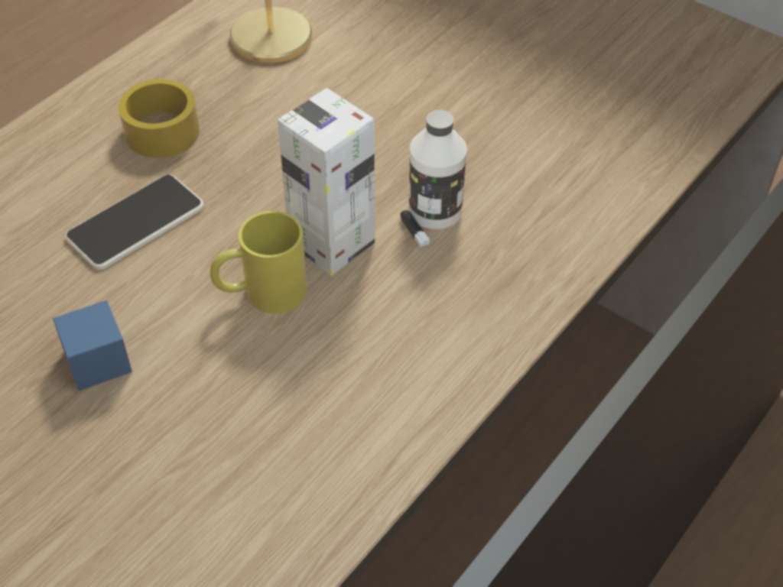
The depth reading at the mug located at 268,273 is 4 ft.
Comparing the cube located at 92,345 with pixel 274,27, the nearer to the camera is the cube located at 92,345.
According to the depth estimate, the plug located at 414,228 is 4 ft from the camera.
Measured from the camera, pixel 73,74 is 9 ft away.
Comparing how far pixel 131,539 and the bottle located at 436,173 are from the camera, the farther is the bottle located at 436,173.
